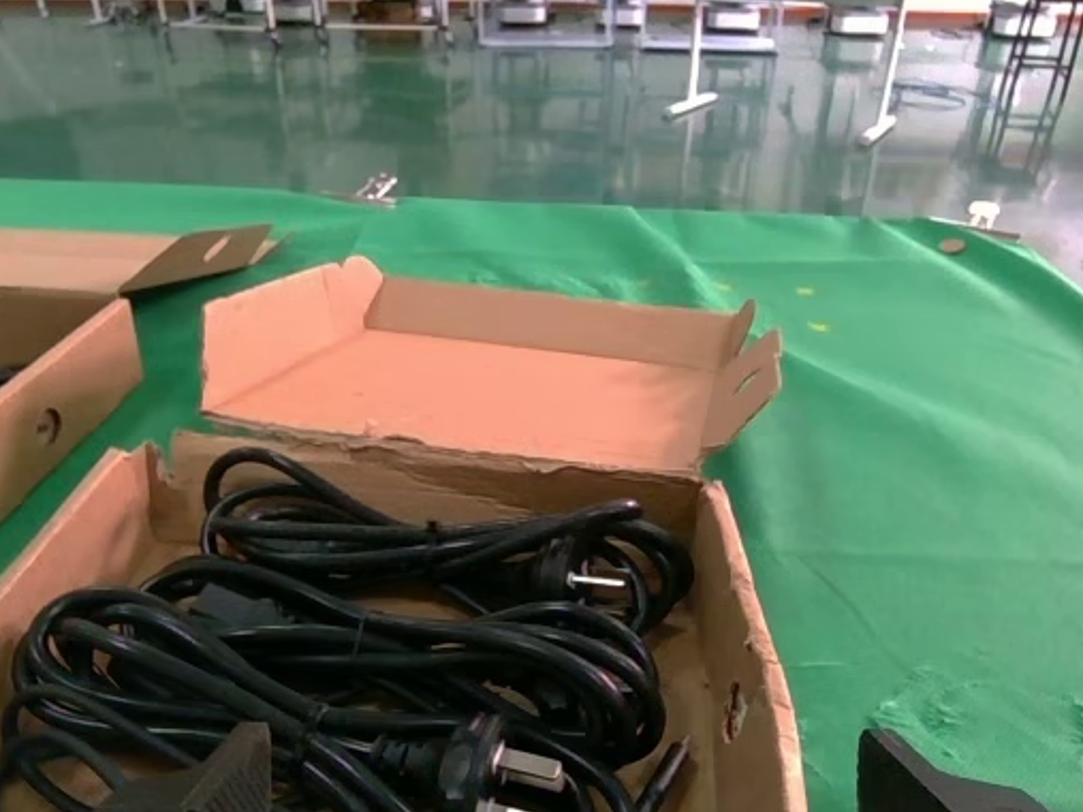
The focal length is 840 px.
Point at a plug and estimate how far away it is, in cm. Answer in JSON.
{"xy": [460, 770], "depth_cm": 23.0}
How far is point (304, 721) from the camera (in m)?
0.254
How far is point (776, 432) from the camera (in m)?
0.427
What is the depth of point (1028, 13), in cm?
396.7
